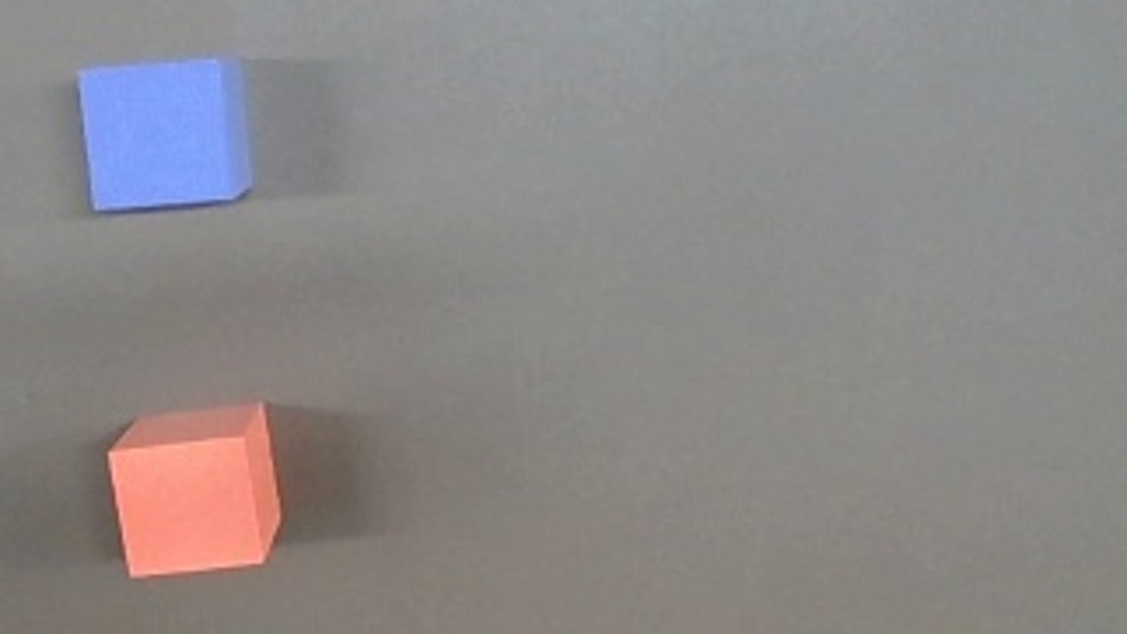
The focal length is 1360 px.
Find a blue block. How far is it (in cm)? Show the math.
Position in the image: (166, 124)
Edge pixels: (87, 140), (247, 127)
Span in the image = √((247 - 87)² + (140 - 127)²) = 161 px
Real span ≈ 6.8 cm
Depth = focal length × real span / span in the image = 1360 × 6.8 / 161 = 57.4 cm
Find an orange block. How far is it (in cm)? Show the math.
Position in the image: (197, 474)
Edge pixels: (117, 501), (273, 481)
Span in the image = √((273 - 117)² + (501 - 481)²) = 157 px
Real span ≈ 7.0 cm
Depth = focal length × real span / span in the image = 1360 × 7.0 / 157 = 60.6 cm
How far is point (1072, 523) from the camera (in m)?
0.664
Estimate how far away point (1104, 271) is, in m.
0.640
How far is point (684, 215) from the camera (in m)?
0.638
